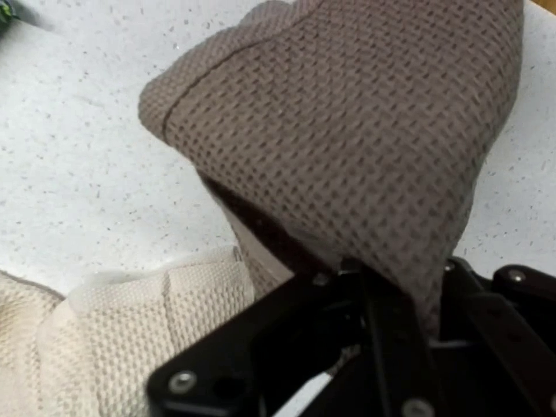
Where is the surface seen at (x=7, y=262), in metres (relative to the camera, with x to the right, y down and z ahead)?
(-0.194, 0.039, 0.322)

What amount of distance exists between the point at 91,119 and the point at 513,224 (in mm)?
297

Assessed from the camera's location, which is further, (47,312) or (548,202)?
(47,312)

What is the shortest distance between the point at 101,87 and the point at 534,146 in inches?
11.04

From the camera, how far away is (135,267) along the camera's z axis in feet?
1.058

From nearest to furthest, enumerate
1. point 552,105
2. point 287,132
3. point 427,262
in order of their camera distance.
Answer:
point 427,262, point 287,132, point 552,105

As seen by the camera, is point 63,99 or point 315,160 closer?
point 315,160

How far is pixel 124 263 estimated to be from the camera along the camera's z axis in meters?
0.320

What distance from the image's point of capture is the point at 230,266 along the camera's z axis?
30.8 cm

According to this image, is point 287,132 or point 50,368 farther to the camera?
point 50,368

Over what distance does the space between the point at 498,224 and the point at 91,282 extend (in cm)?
30.4

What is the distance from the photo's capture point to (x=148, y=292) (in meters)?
0.293

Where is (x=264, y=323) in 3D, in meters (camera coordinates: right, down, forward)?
(-0.003, 0.028, 0.103)

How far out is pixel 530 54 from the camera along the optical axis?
0.809 feet

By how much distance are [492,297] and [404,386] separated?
1.59 inches

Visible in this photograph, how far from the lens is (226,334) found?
10.0 cm

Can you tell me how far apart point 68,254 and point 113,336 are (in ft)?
0.267

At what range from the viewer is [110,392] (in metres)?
0.252

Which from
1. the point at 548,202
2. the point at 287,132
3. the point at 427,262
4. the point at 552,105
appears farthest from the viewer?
the point at 548,202

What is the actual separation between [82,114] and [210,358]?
0.226 metres

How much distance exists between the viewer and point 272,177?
0.136m

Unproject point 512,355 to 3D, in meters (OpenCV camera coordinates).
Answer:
(0.046, 0.029, 0.080)

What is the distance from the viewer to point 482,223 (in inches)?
11.76
